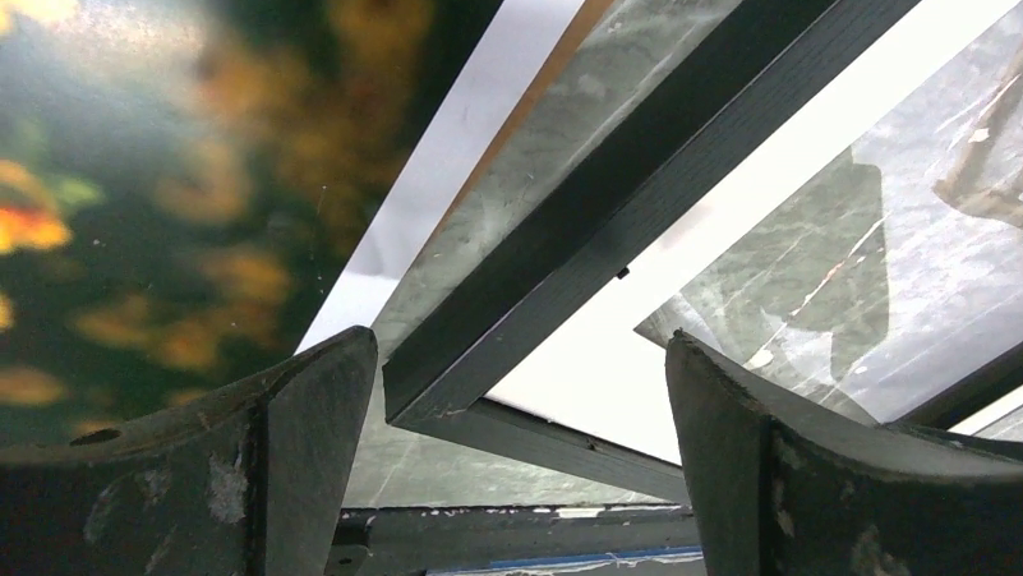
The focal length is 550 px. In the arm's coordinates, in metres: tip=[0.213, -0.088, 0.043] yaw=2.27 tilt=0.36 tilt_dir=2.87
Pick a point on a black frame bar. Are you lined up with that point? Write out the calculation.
Black frame bar: pixel (818, 10)
Where the gripper would land: (498, 287)
Gap right in the picture ~ 0.077 m
Gap up in the picture ~ 0.075 m
Picture right, in the arm's axes = (cos(yaw), sin(yaw)) = (cos(2.27), sin(2.27)) = (-0.644, 0.765)
Picture up, in the arm's axes = (-sin(yaw), cos(yaw)) = (-0.765, -0.644)
Move = gap right * picture right + gap up * picture up = 0.077 * (-0.644, 0.765) + 0.075 * (-0.765, -0.644) = (-0.107, 0.011) m
Goal = tip + move = (0.213, -0.088) + (-0.107, 0.011) = (0.106, -0.077) m
Length of the move = sqrt((-0.107)**2 + 0.011**2) = 0.108 m
Lined up (within 0.02 m)? 0.108 >= 0.02, so no
